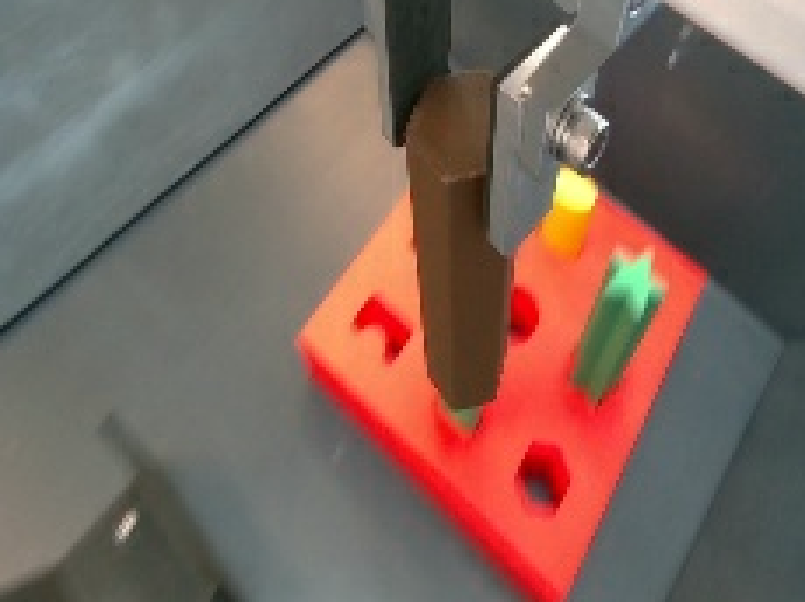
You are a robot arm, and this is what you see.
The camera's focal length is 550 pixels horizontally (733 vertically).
longest dimension the green star-topped post at (631, 295)
93 mm.
Estimate the distance between the camera and the green star-topped post at (631, 295).
310 mm.
Measure the green star-topped post at (631, 295) to the red board at (365, 341), straight line.
193 mm.
